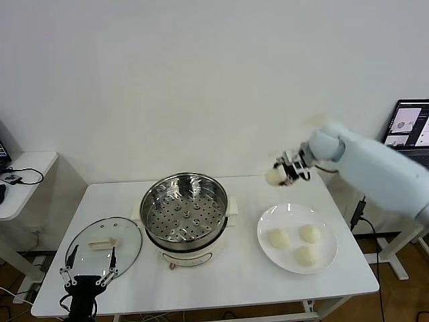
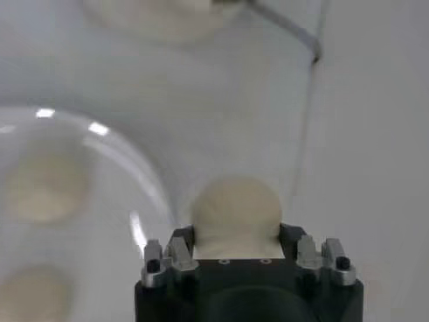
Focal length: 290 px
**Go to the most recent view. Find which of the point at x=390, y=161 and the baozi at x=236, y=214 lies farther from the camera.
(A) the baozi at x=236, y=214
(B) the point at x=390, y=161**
B

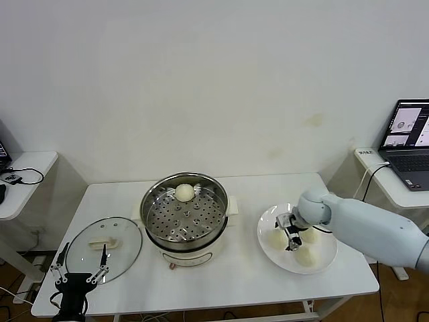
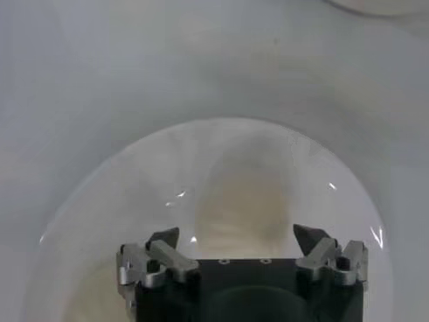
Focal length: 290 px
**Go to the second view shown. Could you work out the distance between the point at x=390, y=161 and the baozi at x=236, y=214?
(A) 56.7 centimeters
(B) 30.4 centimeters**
A

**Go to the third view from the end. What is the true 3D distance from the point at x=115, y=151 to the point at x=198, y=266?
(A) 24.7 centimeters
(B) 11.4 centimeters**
A

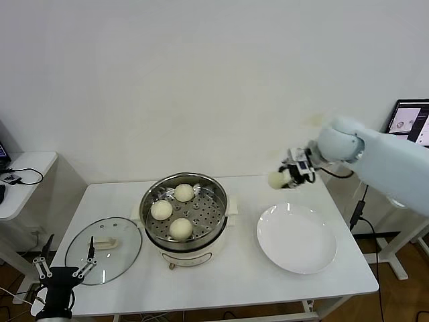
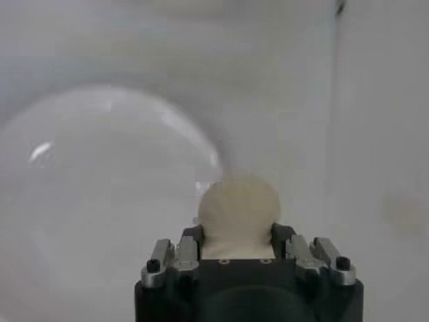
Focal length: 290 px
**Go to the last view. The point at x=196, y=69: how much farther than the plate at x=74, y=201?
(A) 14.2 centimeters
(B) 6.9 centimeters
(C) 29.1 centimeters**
B

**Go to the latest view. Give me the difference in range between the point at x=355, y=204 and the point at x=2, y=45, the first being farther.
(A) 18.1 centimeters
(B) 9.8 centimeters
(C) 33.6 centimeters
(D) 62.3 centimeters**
A

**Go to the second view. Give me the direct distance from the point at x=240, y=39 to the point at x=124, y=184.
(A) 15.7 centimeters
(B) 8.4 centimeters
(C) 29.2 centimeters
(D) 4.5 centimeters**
C

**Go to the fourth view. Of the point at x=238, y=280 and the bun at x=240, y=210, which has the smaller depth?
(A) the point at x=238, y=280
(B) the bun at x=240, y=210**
A

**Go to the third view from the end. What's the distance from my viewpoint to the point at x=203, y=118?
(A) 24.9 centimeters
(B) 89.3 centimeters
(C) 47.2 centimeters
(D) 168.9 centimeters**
A

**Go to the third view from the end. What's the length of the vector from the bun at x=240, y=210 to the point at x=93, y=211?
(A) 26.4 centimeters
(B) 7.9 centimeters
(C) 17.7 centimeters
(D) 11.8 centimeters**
D

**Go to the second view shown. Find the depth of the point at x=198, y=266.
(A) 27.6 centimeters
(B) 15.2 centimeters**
B

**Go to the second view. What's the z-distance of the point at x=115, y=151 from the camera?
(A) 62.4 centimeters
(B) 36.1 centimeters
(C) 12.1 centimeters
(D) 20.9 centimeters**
B

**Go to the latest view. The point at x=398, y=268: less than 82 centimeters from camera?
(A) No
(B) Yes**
B

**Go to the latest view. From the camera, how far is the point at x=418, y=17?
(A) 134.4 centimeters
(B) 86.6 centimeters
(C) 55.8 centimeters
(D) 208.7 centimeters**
C

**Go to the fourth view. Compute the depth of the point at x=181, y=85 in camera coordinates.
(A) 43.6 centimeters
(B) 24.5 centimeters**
B

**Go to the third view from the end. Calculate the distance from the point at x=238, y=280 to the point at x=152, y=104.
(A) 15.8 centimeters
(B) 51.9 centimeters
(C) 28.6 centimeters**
A

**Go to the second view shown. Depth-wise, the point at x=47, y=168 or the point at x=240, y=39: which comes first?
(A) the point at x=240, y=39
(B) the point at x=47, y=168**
B

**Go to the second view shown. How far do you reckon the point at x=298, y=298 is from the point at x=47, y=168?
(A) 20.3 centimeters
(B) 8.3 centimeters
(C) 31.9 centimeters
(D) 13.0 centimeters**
C

